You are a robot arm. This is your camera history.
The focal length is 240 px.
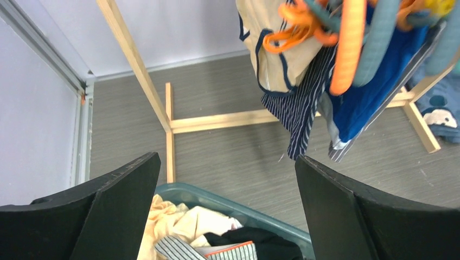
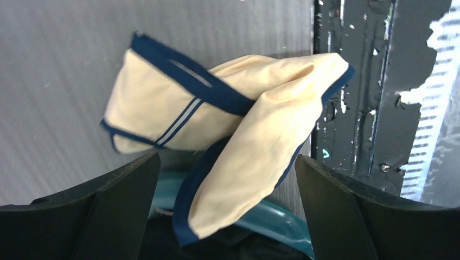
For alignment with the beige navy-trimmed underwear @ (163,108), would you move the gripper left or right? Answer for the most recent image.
left
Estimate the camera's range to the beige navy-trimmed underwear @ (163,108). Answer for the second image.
20.2 cm
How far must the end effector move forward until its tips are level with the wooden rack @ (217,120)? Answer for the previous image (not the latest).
28.7 cm
